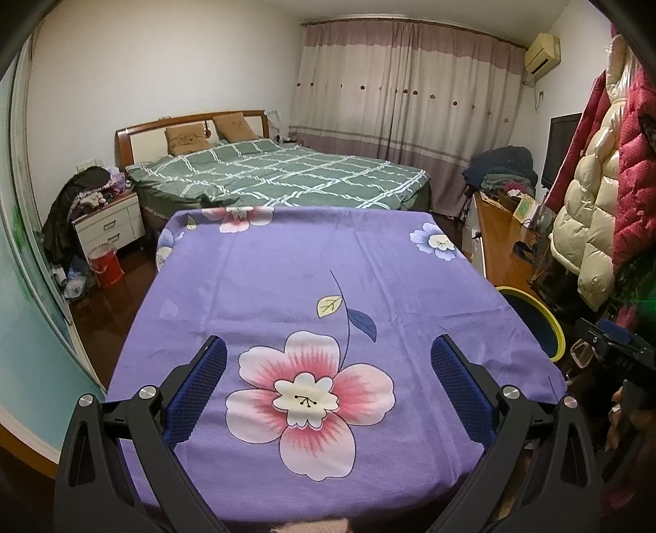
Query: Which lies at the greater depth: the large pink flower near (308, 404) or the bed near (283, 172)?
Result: The bed.
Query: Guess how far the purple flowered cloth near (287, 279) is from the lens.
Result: Around 38.9 centimeters.
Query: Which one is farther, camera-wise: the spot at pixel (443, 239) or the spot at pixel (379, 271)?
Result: The spot at pixel (443, 239).
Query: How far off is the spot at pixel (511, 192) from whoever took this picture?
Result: Around 160.9 centimeters.
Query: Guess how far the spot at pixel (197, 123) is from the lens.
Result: Around 196.3 centimeters.
